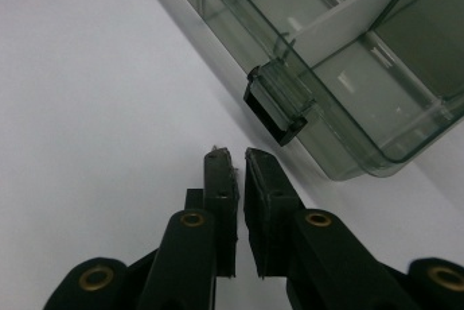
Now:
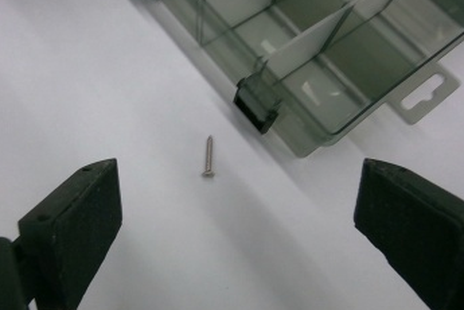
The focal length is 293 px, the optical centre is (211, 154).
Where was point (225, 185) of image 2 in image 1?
hidden
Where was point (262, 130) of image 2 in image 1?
[283, 140]
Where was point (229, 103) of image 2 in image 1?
[238, 99]
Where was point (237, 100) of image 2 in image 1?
[248, 98]
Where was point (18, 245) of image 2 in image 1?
on the gripper
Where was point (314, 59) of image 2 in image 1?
[360, 40]
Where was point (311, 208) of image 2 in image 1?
hidden
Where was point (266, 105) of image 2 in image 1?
[291, 109]
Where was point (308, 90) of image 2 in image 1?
[352, 86]
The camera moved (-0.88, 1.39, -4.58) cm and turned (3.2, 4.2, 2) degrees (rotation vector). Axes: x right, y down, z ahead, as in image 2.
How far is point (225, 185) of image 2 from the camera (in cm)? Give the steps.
Match in image 1: hidden, so can't triangulate
Estimated depth ≈ 16.2 cm
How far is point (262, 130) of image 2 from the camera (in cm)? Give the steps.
Match in image 1: (283, 140)
Lens distortion: small
With the camera's turn undone = (283, 140) rotated by (-3.2, -4.2, -2) degrees = (260, 154)
Shift in y = 154 - 130 = 24 px
Pixels from centre = 154 - 154 = 0 px
Depth = (focal length * move down - pixels from centre * move ahead) / shift = (293 * 1.39 - 0 * (-4.58)) / 24 = (407.27 - 0) / 24 = 407.27 / 24 = 17.0 cm
